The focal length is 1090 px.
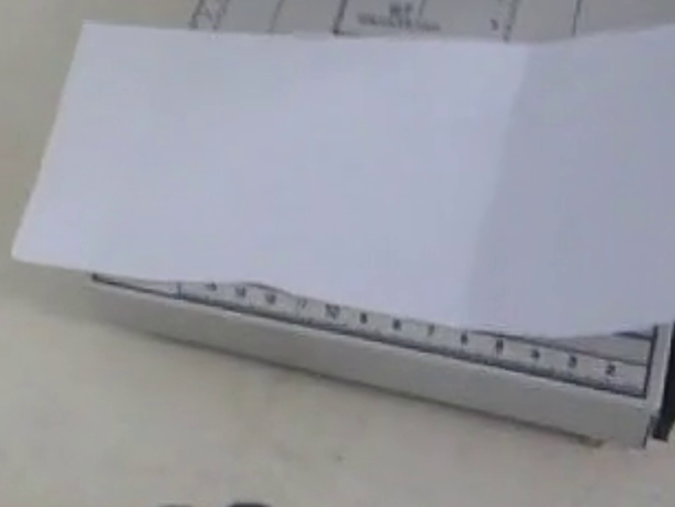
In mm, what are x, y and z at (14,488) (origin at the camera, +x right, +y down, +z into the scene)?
(-110, 80, 360)

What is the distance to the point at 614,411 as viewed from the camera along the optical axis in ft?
1.041

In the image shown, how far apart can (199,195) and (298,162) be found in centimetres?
3.5

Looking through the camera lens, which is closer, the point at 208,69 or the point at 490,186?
the point at 490,186

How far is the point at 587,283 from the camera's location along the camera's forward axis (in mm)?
329

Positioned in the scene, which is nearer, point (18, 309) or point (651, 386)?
point (651, 386)

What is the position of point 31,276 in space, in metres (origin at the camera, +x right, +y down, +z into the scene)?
(-0.114, 0.009, 0.398)

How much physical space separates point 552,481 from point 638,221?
0.270ft

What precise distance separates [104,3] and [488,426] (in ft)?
0.790

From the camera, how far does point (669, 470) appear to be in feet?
1.114

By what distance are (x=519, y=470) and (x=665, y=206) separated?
9.0 cm

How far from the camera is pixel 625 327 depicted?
0.320m

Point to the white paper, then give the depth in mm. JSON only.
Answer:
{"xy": [400, 175], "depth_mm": 355}

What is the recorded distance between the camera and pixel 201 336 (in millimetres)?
360

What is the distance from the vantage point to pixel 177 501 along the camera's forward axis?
0.351 metres

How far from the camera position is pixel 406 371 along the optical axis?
0.336 meters

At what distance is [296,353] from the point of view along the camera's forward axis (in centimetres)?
35.0

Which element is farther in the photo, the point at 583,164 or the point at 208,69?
the point at 208,69
